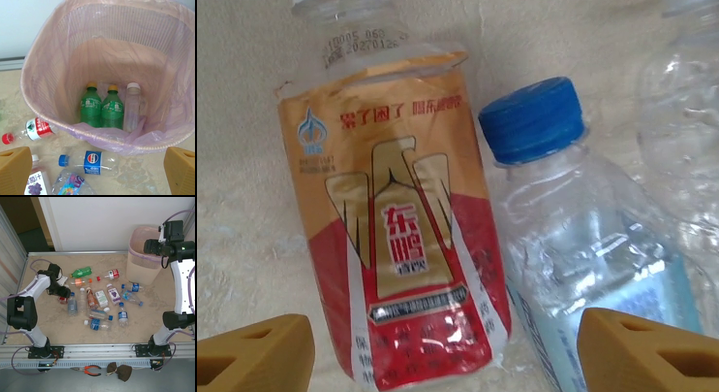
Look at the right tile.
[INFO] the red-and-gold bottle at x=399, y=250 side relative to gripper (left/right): left
